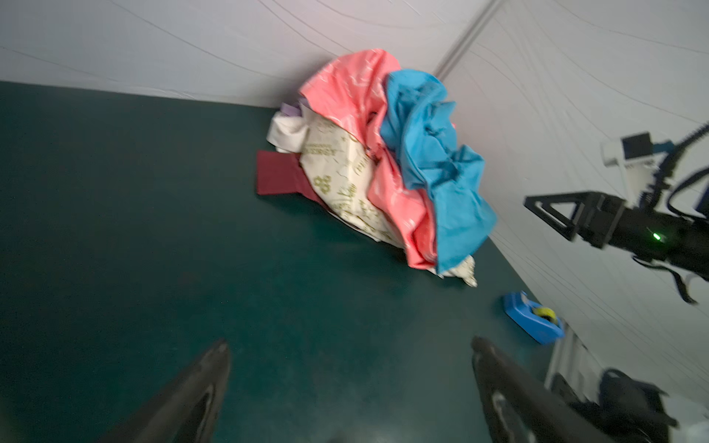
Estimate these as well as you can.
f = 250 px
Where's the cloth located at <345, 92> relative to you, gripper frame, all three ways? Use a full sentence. The move that takes the tool tip to the cloth located at <345, 92>, in its own frame, is 0.004 meters left, 0.075 meters up and 0.393 meters forward.
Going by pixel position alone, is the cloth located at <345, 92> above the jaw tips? Yes.
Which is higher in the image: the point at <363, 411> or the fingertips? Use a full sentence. In the image, the fingertips appear higher than the point at <363, 411>.
